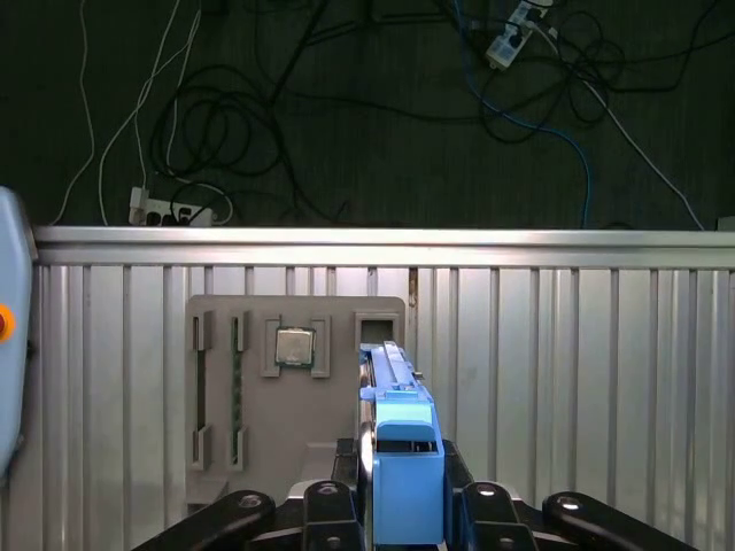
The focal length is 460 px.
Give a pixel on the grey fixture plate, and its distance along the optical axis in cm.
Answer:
[224,344], 43.1 cm

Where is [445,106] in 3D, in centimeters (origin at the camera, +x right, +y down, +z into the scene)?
(21.9, -49.7, 128.3)

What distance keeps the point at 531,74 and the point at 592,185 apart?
1.188 feet

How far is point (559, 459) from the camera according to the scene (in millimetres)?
448

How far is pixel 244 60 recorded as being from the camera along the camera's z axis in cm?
127.6

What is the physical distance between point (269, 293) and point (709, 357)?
443 mm

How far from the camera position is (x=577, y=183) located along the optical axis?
1.294 metres

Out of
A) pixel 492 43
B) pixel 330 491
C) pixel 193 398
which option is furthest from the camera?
pixel 492 43

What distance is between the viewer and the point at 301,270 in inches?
17.46

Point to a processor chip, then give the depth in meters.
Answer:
(293,347), 0.424 meters

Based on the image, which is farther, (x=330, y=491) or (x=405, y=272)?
(x=405, y=272)

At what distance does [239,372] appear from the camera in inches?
16.83

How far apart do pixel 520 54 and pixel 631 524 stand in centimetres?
142.6

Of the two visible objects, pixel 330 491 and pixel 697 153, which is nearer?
pixel 330 491

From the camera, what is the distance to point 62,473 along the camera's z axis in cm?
44.2

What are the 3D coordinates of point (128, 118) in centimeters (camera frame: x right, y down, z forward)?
(-68.1, -46.3, 127.9)

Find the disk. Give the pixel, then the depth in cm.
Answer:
[400,441], 13.3 cm

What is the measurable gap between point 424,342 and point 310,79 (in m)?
1.063

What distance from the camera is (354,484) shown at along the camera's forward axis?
0.120 meters

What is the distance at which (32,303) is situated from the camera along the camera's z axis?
0.438 metres
